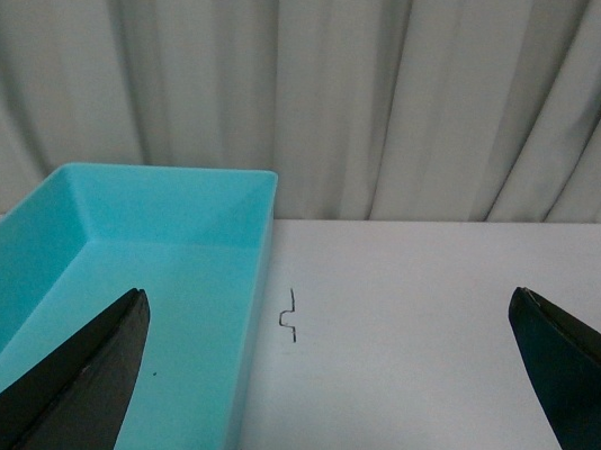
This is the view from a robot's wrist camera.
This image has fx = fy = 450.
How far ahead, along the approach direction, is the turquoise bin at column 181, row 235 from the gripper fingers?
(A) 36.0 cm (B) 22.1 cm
(A) 36.0 cm
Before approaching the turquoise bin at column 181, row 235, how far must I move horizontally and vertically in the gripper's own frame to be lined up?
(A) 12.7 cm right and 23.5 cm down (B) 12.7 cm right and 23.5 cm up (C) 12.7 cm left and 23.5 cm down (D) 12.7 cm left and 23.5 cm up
(C) 12.7 cm left and 23.5 cm down
